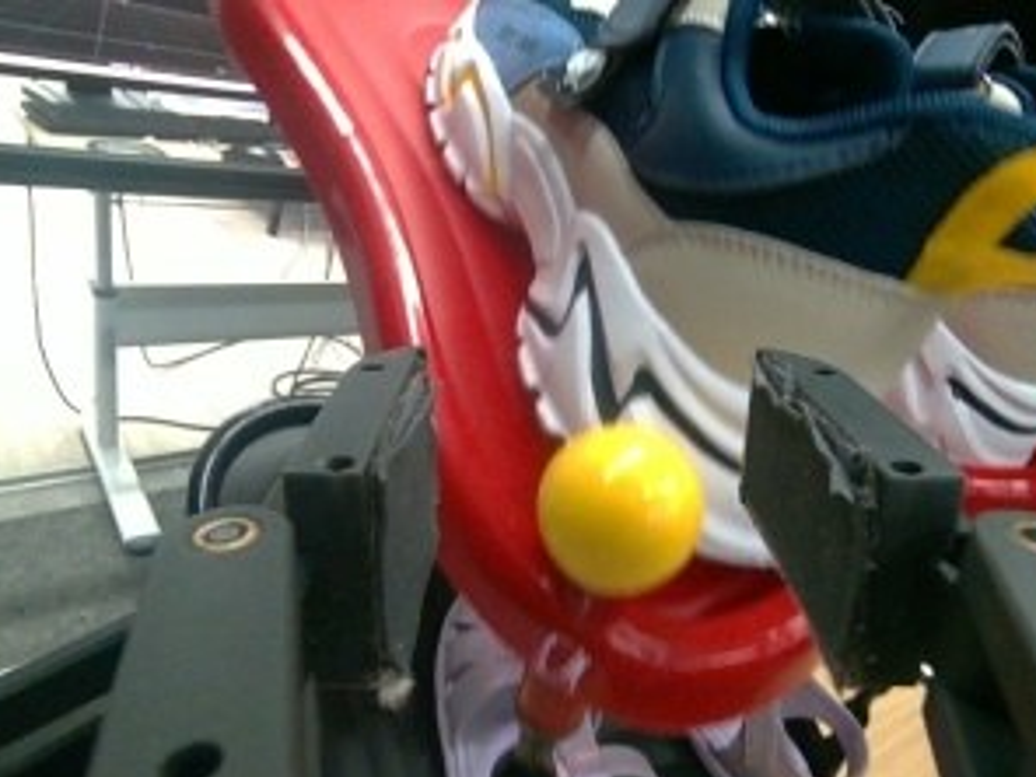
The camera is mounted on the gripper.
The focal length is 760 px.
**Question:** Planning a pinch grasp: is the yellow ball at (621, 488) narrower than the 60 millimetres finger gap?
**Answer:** yep

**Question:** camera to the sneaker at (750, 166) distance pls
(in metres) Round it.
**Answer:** The depth is 0.14 metres.

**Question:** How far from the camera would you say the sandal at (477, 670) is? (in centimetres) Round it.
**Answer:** Its depth is about 32 centimetres.

